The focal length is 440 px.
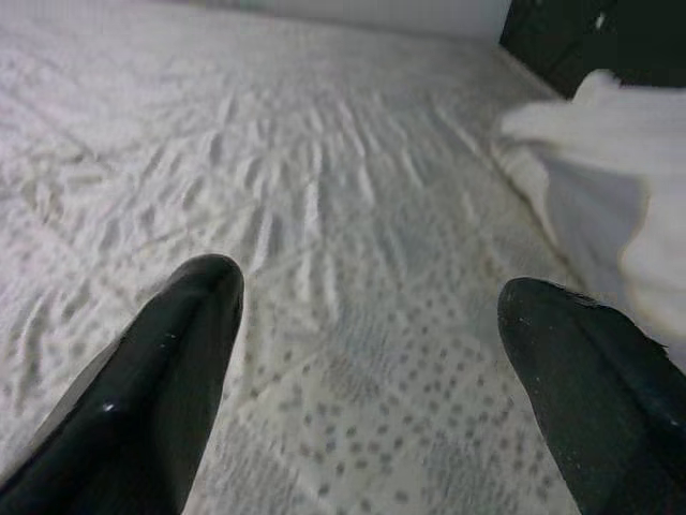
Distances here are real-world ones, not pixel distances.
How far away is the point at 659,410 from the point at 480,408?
12.10 inches

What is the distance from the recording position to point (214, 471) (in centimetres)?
27.6

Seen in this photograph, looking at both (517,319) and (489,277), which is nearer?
(517,319)

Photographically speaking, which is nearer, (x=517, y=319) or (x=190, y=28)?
(x=517, y=319)

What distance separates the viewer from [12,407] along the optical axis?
0.29 metres

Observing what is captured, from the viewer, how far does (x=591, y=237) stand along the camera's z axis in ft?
1.46

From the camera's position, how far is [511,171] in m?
0.61

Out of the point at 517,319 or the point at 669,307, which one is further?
the point at 669,307

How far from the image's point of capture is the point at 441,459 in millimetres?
304

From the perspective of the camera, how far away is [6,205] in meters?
0.45

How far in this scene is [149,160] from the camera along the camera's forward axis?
0.55m

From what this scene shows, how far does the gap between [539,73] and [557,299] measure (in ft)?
3.79

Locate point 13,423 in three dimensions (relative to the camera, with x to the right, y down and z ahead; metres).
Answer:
(-0.218, 0.109, 0.283)

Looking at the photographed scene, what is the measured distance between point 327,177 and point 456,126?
0.32 meters

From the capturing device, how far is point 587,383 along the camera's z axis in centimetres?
6.9

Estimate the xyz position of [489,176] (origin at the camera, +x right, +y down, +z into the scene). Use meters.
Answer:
(0.211, -0.119, 0.647)

